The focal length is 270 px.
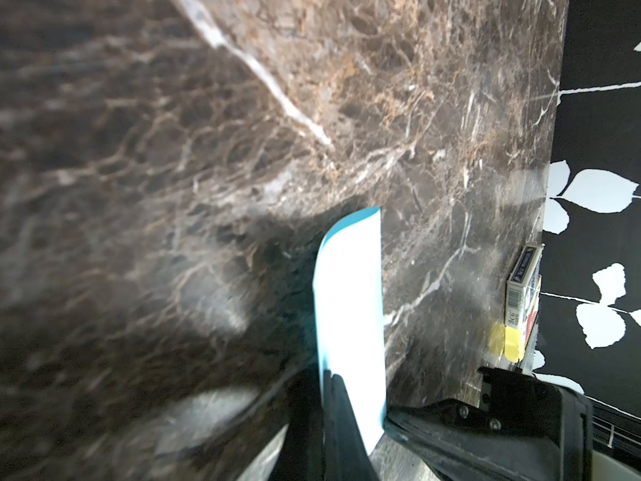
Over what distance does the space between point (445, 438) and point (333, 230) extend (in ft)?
0.356

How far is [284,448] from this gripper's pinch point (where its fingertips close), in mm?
33

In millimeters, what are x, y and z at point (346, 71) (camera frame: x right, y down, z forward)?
(9, -54, 89)

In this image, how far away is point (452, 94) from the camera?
149 mm

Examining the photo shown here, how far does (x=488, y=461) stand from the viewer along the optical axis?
11.8 cm

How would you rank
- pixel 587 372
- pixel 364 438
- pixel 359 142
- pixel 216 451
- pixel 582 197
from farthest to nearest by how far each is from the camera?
pixel 587 372, pixel 582 197, pixel 364 438, pixel 359 142, pixel 216 451

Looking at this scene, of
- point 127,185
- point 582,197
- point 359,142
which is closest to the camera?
point 127,185

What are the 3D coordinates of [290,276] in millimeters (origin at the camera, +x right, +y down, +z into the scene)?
(-9, 11, 86)

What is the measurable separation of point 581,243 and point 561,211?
71 millimetres

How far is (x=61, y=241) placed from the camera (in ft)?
0.159

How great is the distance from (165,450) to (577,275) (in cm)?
75.6

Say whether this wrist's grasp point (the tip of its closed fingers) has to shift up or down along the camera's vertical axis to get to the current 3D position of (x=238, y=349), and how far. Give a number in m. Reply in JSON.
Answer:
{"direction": "up", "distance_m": 0.020}

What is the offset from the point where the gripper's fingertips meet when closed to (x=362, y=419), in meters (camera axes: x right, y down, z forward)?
(0.017, 0.027, 0.026)

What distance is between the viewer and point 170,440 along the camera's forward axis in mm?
67

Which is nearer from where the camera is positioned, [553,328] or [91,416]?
[91,416]

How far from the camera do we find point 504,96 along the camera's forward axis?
21.8cm

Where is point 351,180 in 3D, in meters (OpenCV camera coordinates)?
(0.011, -0.021, 0.099)

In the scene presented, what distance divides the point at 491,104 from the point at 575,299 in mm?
604

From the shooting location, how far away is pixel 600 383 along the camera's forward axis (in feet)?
1.975

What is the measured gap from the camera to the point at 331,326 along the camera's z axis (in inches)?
3.84

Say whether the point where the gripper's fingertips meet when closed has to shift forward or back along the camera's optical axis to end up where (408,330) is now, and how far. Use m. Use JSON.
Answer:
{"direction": "forward", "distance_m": 0.056}

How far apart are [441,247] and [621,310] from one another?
0.645 metres

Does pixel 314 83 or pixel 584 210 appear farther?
pixel 584 210

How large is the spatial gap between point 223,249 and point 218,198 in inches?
0.47

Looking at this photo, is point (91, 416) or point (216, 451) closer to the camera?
point (91, 416)

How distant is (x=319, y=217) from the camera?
9.1 cm

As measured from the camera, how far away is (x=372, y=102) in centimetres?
10.1
